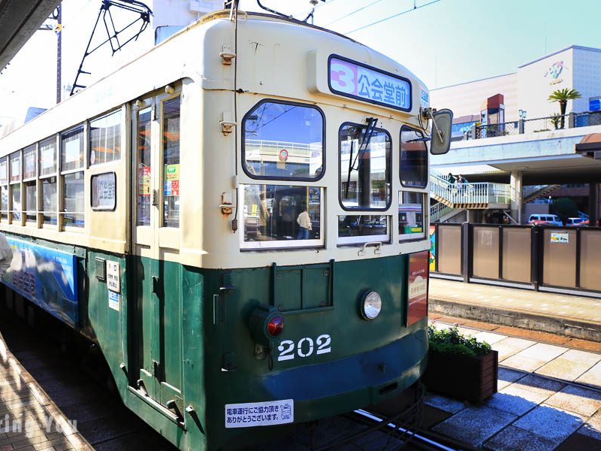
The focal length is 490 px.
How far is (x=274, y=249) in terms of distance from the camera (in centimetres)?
316

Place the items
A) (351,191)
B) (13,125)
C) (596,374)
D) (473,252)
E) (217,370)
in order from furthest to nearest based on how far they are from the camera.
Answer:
(473,252)
(13,125)
(596,374)
(351,191)
(217,370)

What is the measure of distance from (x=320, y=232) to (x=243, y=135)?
0.85m

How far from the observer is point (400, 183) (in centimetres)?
406

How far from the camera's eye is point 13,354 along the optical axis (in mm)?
6461

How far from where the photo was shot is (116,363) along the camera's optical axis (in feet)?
12.8

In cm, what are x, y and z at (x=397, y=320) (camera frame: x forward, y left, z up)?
(395, -78, -77)

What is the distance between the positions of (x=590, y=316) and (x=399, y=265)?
5398 mm

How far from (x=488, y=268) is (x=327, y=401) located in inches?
341

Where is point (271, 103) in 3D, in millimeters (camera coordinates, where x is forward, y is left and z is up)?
(3177, 189, 796)

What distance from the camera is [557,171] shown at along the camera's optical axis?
87.9ft

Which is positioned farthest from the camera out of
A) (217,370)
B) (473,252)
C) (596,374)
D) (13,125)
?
(473,252)

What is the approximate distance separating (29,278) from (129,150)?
3.53 metres

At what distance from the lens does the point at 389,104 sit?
12.5 feet

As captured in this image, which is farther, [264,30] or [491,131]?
[491,131]

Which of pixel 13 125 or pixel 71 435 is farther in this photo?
pixel 13 125

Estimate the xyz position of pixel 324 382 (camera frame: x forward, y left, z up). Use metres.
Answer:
(3.25, -0.16, -1.05)

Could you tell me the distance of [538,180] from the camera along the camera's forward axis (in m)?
31.9

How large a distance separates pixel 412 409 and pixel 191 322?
2003mm

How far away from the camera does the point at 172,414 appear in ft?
10.6

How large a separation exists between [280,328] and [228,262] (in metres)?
0.53

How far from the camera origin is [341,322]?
345 centimetres

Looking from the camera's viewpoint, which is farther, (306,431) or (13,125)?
(13,125)
